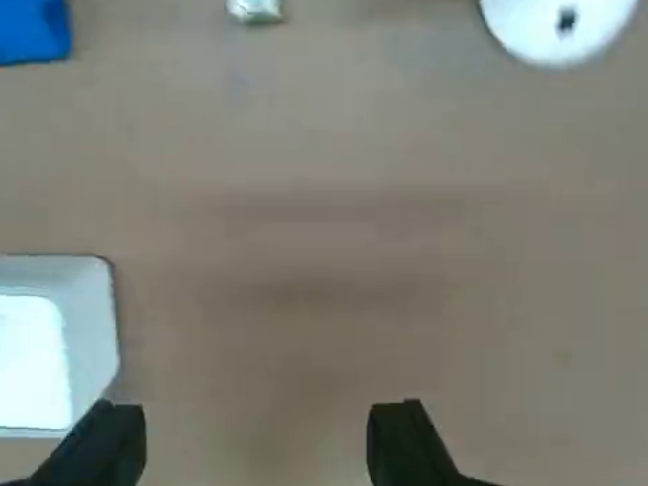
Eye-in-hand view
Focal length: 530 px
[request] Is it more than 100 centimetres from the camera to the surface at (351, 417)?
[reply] No.
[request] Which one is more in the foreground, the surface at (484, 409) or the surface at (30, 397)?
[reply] The surface at (30, 397).
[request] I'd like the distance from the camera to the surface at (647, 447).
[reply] About 61.7 centimetres.
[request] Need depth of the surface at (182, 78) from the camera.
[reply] About 50.3 centimetres.
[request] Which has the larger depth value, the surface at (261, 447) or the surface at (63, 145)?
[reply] The surface at (261, 447).
